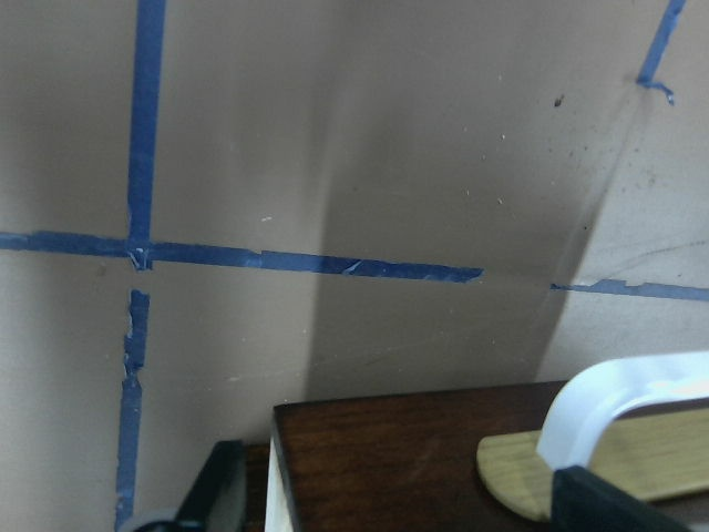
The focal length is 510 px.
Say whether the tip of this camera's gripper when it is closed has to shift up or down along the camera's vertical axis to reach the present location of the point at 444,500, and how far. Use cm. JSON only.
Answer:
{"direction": "down", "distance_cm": 3.9}

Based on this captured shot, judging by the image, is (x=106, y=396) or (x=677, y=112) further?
(x=677, y=112)

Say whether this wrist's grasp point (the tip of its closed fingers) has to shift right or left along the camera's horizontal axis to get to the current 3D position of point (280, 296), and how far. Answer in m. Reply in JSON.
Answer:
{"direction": "left", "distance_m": 0.053}

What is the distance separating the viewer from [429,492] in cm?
21.7

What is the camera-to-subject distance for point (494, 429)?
0.254 m

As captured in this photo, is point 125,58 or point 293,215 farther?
point 293,215

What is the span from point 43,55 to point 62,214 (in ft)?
0.210

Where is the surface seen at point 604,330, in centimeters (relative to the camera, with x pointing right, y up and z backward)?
(17.0, -4.3, -35.3)

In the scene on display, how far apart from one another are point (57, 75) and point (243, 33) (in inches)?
2.92

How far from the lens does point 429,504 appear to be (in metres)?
0.211

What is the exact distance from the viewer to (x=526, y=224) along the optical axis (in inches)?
11.60

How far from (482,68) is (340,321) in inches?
5.89

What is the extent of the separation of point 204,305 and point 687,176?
11.59 inches

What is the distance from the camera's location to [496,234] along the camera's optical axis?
0.291 metres

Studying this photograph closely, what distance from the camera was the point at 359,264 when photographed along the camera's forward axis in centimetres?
27.5

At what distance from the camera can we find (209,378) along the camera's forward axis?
0.278m

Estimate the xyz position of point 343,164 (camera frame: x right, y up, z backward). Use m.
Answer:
(-0.007, 0.050, -0.248)

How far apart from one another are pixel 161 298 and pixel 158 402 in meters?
0.064

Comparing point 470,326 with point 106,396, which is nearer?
point 106,396

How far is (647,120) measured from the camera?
28.8 cm

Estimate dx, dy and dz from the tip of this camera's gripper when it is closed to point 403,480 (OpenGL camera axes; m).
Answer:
(0.008, -0.034, -0.061)

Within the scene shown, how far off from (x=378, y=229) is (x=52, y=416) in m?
0.192

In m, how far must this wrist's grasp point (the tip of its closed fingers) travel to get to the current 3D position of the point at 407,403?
0.108

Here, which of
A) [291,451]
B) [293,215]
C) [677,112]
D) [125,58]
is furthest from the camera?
[677,112]

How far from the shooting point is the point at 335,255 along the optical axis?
0.880 feet

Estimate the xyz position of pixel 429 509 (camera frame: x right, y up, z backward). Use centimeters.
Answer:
(2.9, -9.8, -20.9)

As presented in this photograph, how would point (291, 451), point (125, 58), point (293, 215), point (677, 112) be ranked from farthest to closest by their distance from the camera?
point (677, 112) > point (293, 215) > point (291, 451) > point (125, 58)
